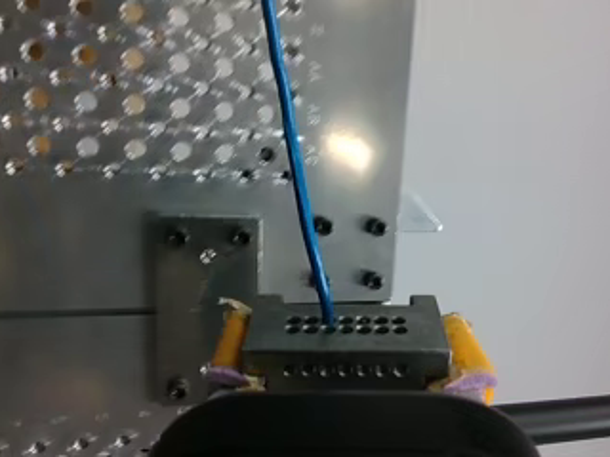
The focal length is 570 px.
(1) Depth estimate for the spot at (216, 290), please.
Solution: ~28.6 cm
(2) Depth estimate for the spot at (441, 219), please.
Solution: ~33.2 cm
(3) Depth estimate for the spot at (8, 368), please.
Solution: ~27.8 cm
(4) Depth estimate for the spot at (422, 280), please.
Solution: ~34.0 cm
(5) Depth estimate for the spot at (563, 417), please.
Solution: ~39.1 cm
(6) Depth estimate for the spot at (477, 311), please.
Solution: ~35.4 cm
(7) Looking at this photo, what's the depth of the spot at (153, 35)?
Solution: ~26.1 cm
